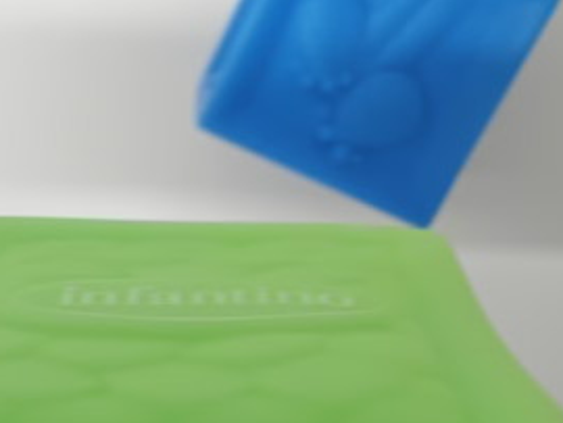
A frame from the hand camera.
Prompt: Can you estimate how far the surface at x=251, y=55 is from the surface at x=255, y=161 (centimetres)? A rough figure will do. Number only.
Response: 6

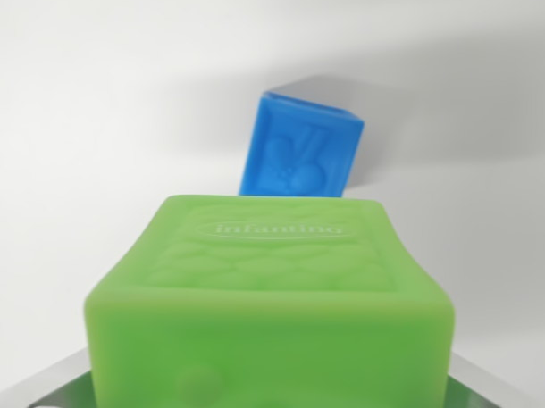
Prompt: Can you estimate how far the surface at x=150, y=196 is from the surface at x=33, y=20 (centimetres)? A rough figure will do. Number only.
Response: 12

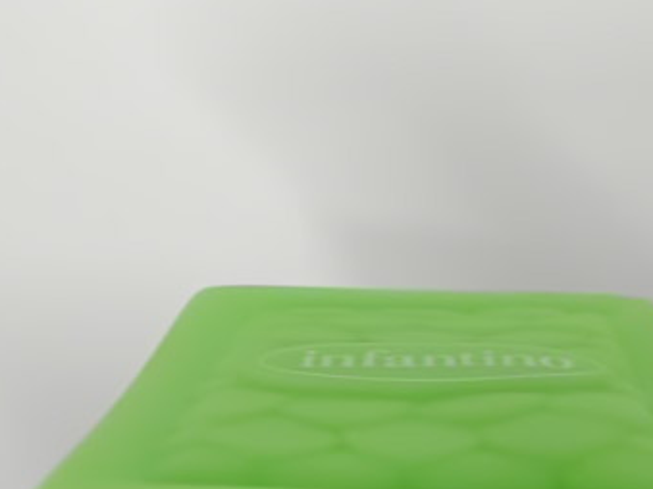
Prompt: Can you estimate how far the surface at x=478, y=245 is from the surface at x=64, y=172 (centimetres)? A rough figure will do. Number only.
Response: 8

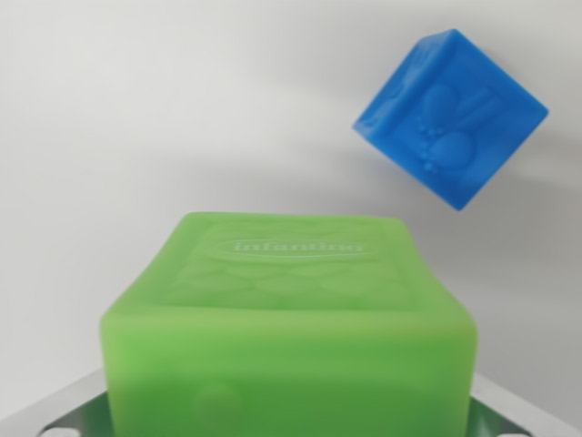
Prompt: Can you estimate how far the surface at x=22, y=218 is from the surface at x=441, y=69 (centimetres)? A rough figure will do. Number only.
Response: 23

